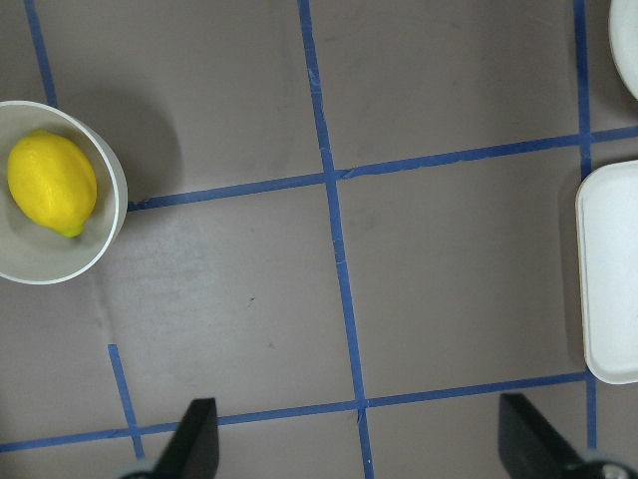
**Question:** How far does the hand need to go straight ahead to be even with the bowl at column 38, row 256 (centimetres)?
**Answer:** 26

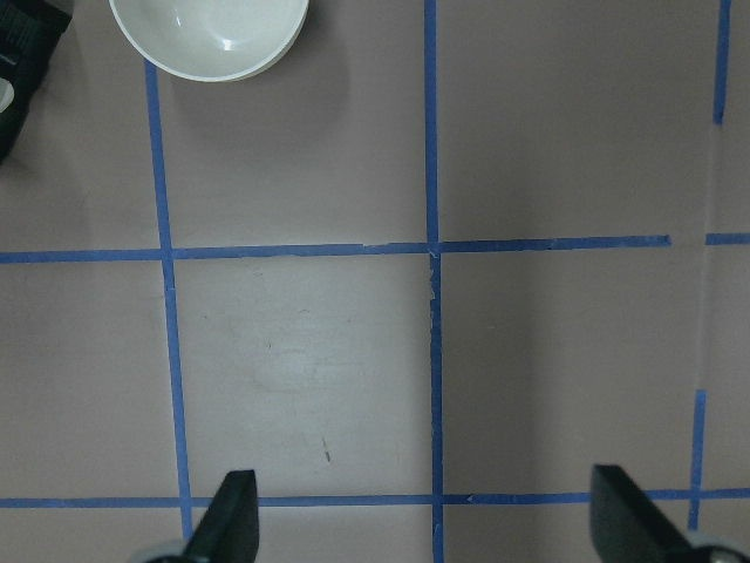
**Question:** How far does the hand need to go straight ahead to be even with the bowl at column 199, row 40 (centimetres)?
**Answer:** 33

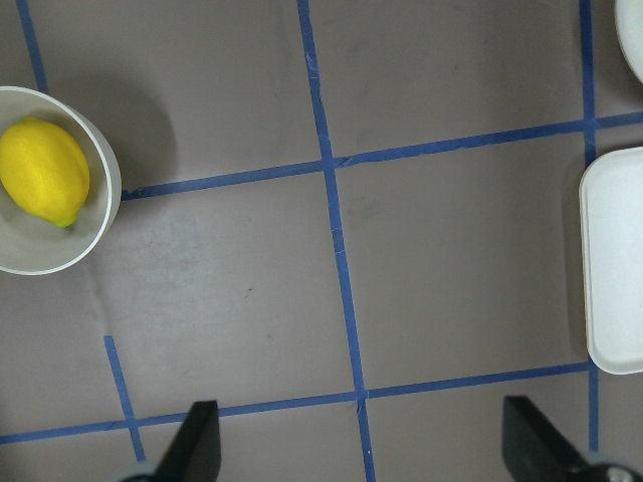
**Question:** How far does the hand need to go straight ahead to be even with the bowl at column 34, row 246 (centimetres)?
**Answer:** 26

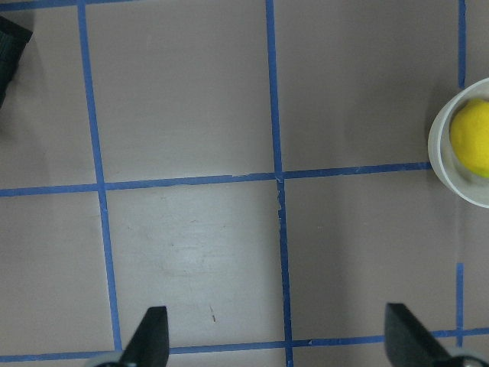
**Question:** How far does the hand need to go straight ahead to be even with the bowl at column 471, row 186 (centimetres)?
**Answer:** 31

